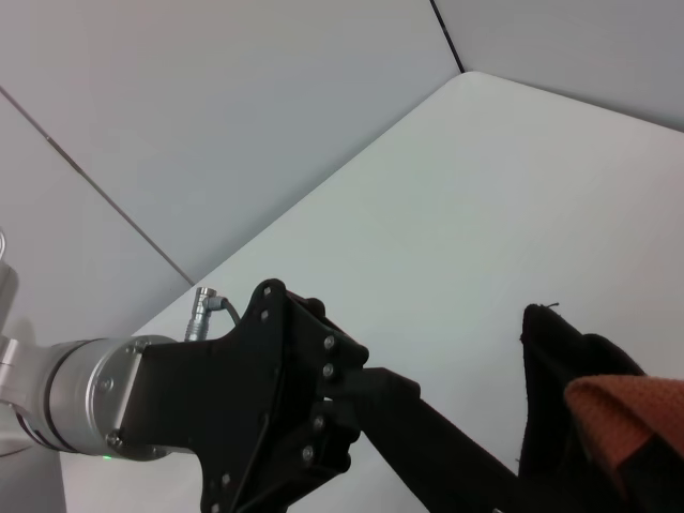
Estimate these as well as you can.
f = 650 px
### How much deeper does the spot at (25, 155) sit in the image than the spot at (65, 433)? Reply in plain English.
Depth-wise, the spot at (25, 155) exceeds the spot at (65, 433) by 33.1 cm.

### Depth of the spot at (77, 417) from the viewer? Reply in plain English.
The distance between the camera and the spot at (77, 417) comes out to 28.0 cm.

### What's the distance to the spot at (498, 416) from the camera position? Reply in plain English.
From the viewpoint of this photo, the spot at (498, 416) is 42.4 cm away.

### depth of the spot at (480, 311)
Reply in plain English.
The distance from the camera to the spot at (480, 311) is 49.4 cm.

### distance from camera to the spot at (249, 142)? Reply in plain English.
From the viewpoint of this photo, the spot at (249, 142) is 71.5 cm away.

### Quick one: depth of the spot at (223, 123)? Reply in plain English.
The range from the camera to the spot at (223, 123) is 69.3 cm.

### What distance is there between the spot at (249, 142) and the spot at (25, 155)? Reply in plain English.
A string stretched from the spot at (249, 142) to the spot at (25, 155) would measure 22.1 cm.

